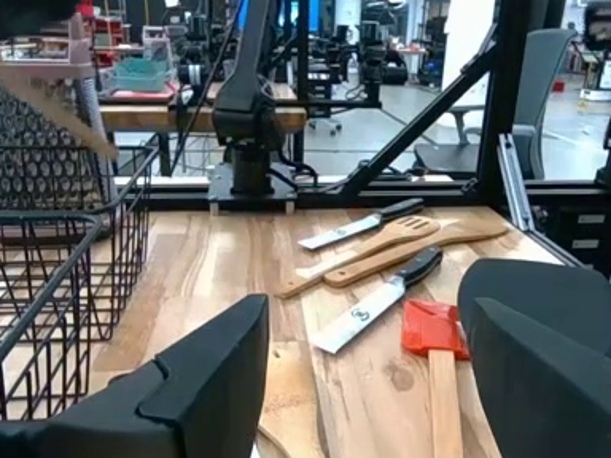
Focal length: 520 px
whats the distance gripper tips -> the steel knife at <363, 314>
[inches]
Around 14.4 inches
